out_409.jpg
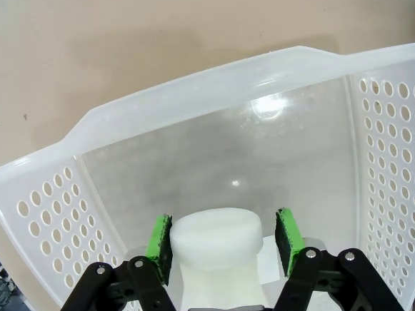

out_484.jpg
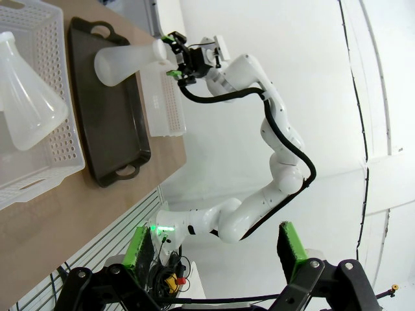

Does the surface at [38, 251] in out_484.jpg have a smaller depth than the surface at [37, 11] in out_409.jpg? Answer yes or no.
No

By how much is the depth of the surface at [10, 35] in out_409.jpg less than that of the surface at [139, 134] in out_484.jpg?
57.1 centimeters

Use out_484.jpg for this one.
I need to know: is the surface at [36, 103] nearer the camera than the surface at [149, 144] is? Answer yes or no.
Yes

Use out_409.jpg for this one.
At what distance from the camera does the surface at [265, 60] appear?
About 7.1 centimeters

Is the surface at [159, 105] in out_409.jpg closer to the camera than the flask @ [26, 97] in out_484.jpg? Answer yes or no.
Yes

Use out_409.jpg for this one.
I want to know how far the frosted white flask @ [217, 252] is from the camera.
About 12.5 centimeters

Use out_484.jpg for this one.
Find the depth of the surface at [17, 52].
About 23.7 centimeters

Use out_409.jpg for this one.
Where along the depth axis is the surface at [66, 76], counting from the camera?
About 14.4 centimeters

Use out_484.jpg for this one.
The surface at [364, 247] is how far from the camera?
About 165.9 centimeters

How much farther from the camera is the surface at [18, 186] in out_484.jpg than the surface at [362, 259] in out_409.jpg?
16.6 centimeters

